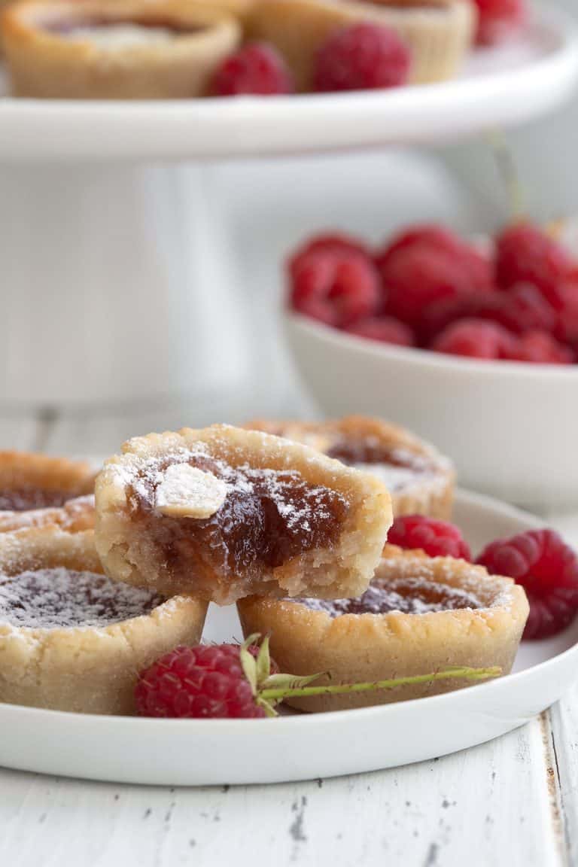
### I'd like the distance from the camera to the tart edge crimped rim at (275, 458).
about 34.7 centimetres

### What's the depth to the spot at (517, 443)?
about 47.2 centimetres

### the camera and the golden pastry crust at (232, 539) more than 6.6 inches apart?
yes

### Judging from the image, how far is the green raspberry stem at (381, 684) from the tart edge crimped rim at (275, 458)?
about 4.5 centimetres

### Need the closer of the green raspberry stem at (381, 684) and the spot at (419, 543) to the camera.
the green raspberry stem at (381, 684)

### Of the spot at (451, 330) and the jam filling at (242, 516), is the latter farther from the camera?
no

